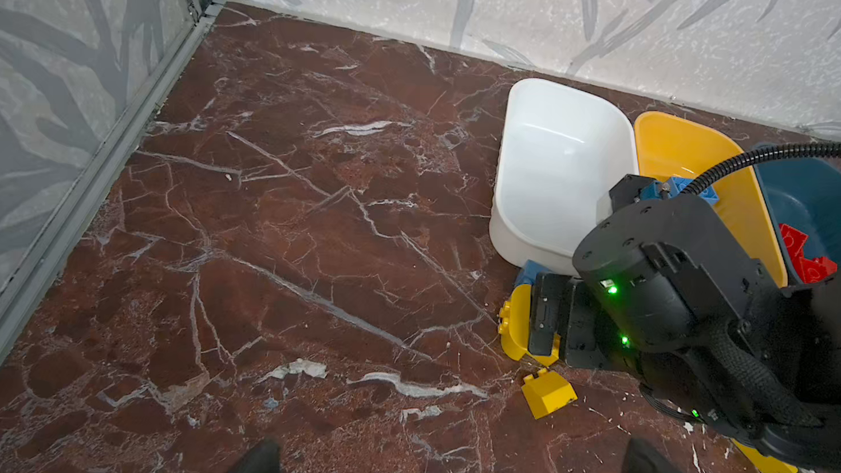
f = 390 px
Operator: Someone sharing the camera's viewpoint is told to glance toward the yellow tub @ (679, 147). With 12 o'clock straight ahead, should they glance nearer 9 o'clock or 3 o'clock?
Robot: 3 o'clock
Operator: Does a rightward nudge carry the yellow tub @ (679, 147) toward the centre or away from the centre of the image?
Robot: away from the centre
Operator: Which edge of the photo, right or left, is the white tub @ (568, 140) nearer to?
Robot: right
